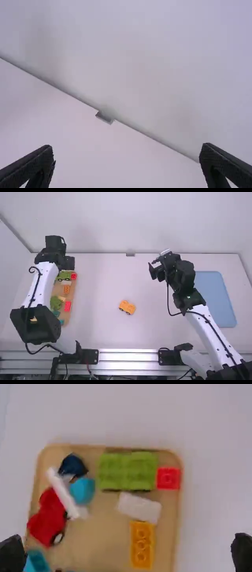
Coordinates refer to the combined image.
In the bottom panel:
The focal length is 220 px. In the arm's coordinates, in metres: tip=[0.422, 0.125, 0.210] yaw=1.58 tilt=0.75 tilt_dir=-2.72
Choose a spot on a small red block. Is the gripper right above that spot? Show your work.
Small red block: pixel (168, 478)
Where the gripper would land: (185, 525)
Error right in the image ≈ -0.016 m
Error up in the image ≈ 0.066 m
Image right, in the arm's axes = (cos(yaw), sin(yaw)) = (cos(1.58), sin(1.58)) = (-0.009, 1.000)
Image up, in the arm's axes = (-sin(yaw), cos(yaw)) = (-1.000, -0.009)
Move = error right × image right + error up × image up = -0.016 × (-0.009, 1.000) + 0.066 × (-1.000, -0.009) = (-0.066, -0.017) m
New position = tip + move = (0.422, 0.125) + (-0.066, -0.017) = (0.356, 0.108) m
Distance to move = √((-0.066)² + (-0.017)²) = 0.068 m
Lined up (within 0.02 m)? 0.068 ≥ 0.02, so no
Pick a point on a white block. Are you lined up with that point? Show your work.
White block: pixel (138, 507)
Where the gripper would land: (185, 525)
Error right in the image ≈ -0.065 m
Error up in the image ≈ 0.026 m
Image right, in the arm's axes = (cos(yaw), sin(yaw)) = (cos(1.58), sin(1.58)) = (-0.009, 1.000)
Image up, in the arm's axes = (-sin(yaw), cos(yaw)) = (-1.000, -0.009)
Move = error right × image right + error up × image up = -0.065 × (-0.009, 1.000) + 0.026 × (-1.000, -0.009) = (-0.025, -0.065) m
New position = tip + move = (0.422, 0.125) + (-0.025, -0.065) = (0.397, 0.060) m
Distance to move = √((-0.025)² + (-0.065)²) = 0.070 m
Lined up (within 0.02 m)? 0.070 ≥ 0.02, so no
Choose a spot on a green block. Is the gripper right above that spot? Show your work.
Green block: pixel (127, 470)
Where the gripper would land: (185, 525)
Error right in the image ≈ -0.075 m
Error up in the image ≈ 0.080 m
Image right, in the arm's axes = (cos(yaw), sin(yaw)) = (cos(1.58), sin(1.58)) = (-0.009, 1.000)
Image up, in the arm's axes = (-sin(yaw), cos(yaw)) = (-1.000, -0.009)
Move = error right × image right + error up × image up = -0.075 × (-0.009, 1.000) + 0.080 × (-1.000, -0.009) = (-0.079, -0.076) m
New position = tip + move = (0.422, 0.125) + (-0.079, -0.076) = (0.343, 0.049) m
Distance to move = √((-0.079)² + (-0.076)²) = 0.110 m
Lined up (within 0.02 m)? 0.110 ≥ 0.02, so no
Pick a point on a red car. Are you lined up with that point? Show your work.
Red car: pixel (49, 519)
Where the gripper would land: (185, 525)
Error right in the image ≈ -0.215 m
Error up in the image ≈ 0.008 m
Image right, in the arm's axes = (cos(yaw), sin(yaw)) = (cos(1.58), sin(1.58)) = (-0.009, 1.000)
Image up, in the arm's axes = (-sin(yaw), cos(yaw)) = (-1.000, -0.009)
Move = error right × image right + error up × image up = -0.215 × (-0.009, 1.000) + 0.008 × (-1.000, -0.009) = (-0.006, -0.215) m
New position = tip + move = (0.422, 0.125) + (-0.006, -0.215) = (0.416, -0.090) m
Distance to move = √((-0.006)² + (-0.215)²) = 0.215 m
Lined up (within 0.02 m)? 0.215 ≥ 0.02, so no
